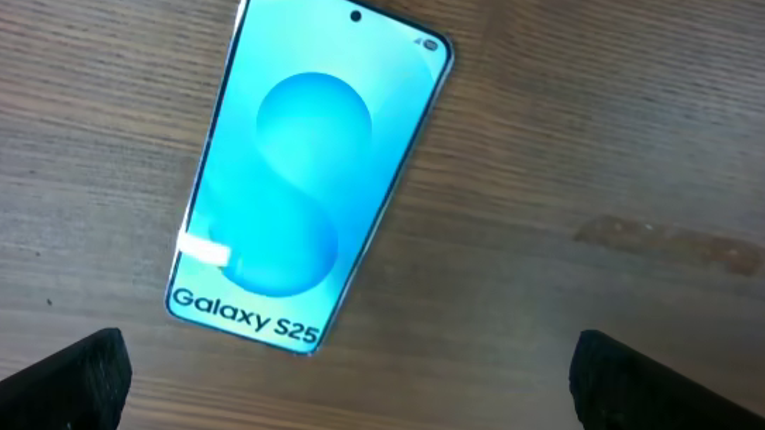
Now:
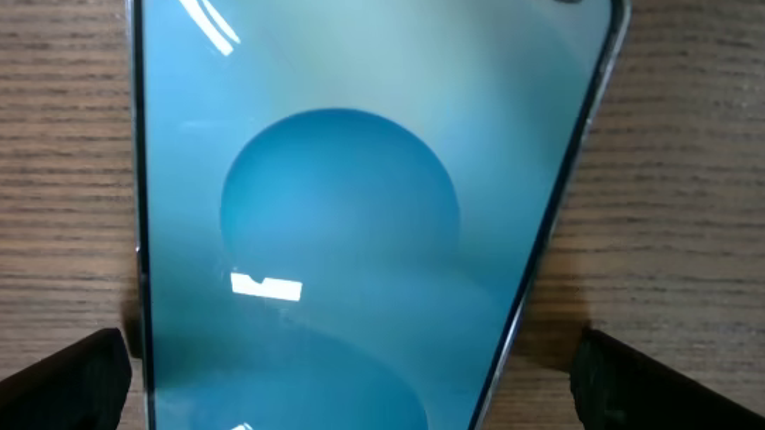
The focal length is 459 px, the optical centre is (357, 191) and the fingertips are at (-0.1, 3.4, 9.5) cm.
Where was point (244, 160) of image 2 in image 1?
[277, 88]
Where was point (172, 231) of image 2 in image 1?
[230, 119]
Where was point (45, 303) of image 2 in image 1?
[136, 150]
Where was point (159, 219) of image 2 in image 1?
[222, 111]
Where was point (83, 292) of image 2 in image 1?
[161, 147]
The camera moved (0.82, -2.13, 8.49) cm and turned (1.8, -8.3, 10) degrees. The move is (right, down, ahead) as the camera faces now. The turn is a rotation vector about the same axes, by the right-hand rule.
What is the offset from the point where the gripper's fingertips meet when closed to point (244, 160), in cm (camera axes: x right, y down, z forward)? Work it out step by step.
In image 1: (277, 88)
Lens distortion: small
With the camera's turn undone = (277, 88) rotated by (-1.8, 8.3, -10) degrees = (329, 114)
Shift in x = 329 − 244 = 85 px
Pixels from centre = 329 − 357 = -28 px
Depth = (focal length × move right − pixels from centre × move ahead) ÷ shift = (459 × 0.82 − (-28) × 8.49) ÷ 85 = (376.38 − (-237.72)) ÷ 85 = 614.1 ÷ 85 = 7.2 cm
Right of the camera = (x − centre x) × depth ÷ focal length = (244 − 357) × 7.2 ÷ 459 = -1.8 cm
Down from the camera = (y − centre y) × depth ÷ focal length = (160 − 191) × 7.2 ÷ 459 = -0.5 cm
From the fingertips = (right, down, depth) − fingertips = (-1.8, -0.5, 7.2) − (-0.1, 3.4, 9.5) = (-1.7, -3.9, -2.3) cm
Is that point where the fingertips would close? no
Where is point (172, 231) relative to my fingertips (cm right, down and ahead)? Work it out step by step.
In image 1: (230, 119)
Lens distortion: small
With the camera's turn undone = (230, 119) rotated by (-1.8, 8.3, -10) degrees = (290, 152)
Shift in x = 290 − 172 = 118 px
Pixels from centre = 290 − 357 = -67 px
Depth = (focal length × move right − pixels from centre × move ahead) ÷ shift = (459 × 0.82 − (-67) × 8.49) ÷ 118 = (376.38 − (-568.83)) ÷ 118 = 945.21 ÷ 118 = 8.0 cm
Right of the camera = (x − centre x) × depth ÷ focal length = (172 − 357) × 8.0 ÷ 459 = -3.2 cm
Down from the camera = (y − centre y) × depth ÷ focal length = (231 − 191) × 8.0 ÷ 459 = 0.7 cm
From the fingertips = (right, down, depth) − fingertips = (-3.2, 0.7, 8.0) − (-0.1, 3.4, 9.5) = (-3.1, -2.7, -1.5) cm
Is that point where the fingertips would close? no
